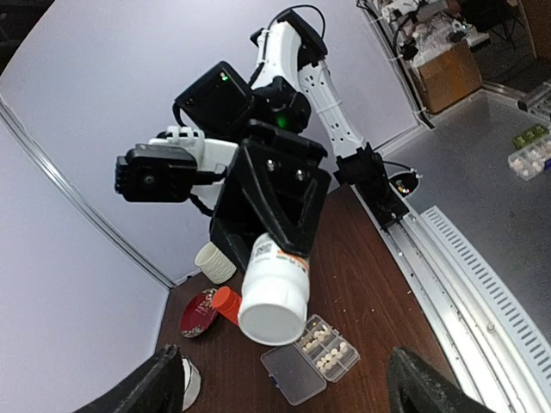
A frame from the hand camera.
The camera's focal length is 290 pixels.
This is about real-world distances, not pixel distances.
The Euclidean distance from the spot at pixel (516, 306) to the spot at pixel (229, 322) measures 588 mm.
Comparing how far the spot at pixel (229, 322) and the spot at pixel (516, 306) are from the camera, the farther is the spot at pixel (229, 322).
The real-world distance between the spot at pixel (484, 233) and the spot at pixel (82, 209) is approximately 1088 mm.
From the viewpoint of this photo, the spot at pixel (114, 133) is 721 mm away.
The estimated distance from the spot at pixel (316, 140) to the spot at pixel (114, 133) is 584 mm.
